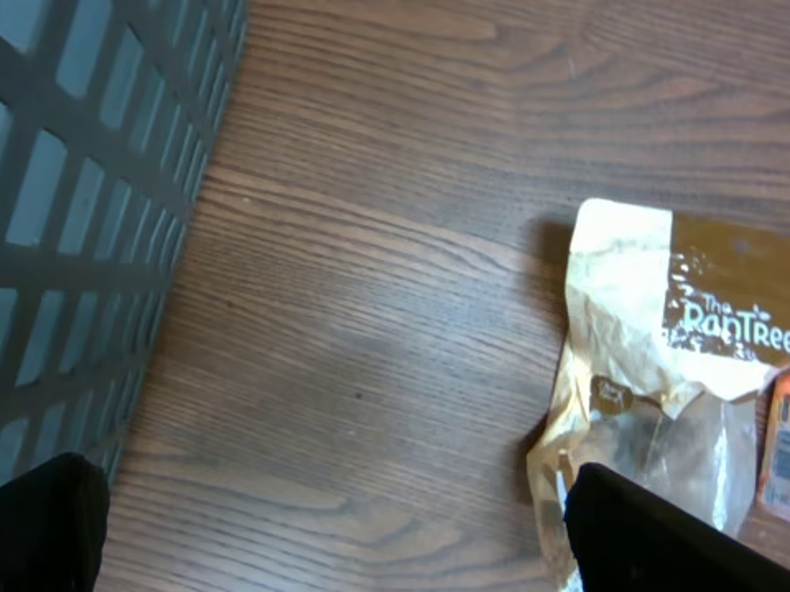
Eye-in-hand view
the brown Pantree pouch depth along approach from fingertips (cm): 15.0
